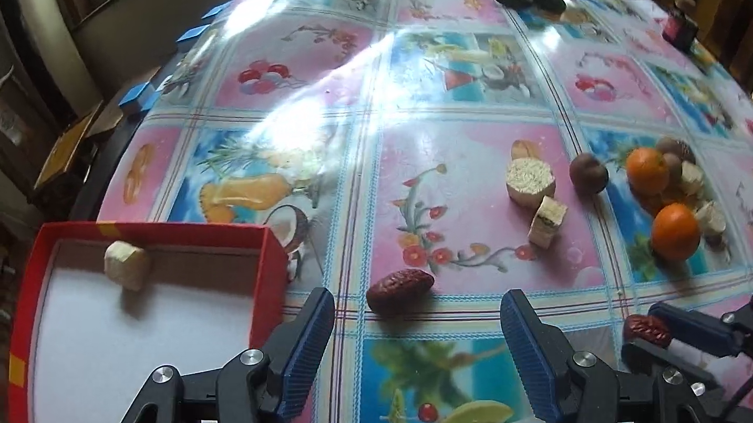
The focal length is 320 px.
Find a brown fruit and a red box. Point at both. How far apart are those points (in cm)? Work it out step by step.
Brown fruit: at (398, 291), depth ≈ 14.3 cm
Red box: at (199, 324), depth ≈ 13.5 cm
Offset across the image ≈ 10.7 cm
Depth offset = 14.3 − 13.5 = 0.8 cm
Distance = √(offset across the image² + depth offset²) = √(10.7² + 0.8²) = 10.7 cm
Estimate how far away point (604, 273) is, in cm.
15.6
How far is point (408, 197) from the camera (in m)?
0.185
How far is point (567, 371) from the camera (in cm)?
6.9
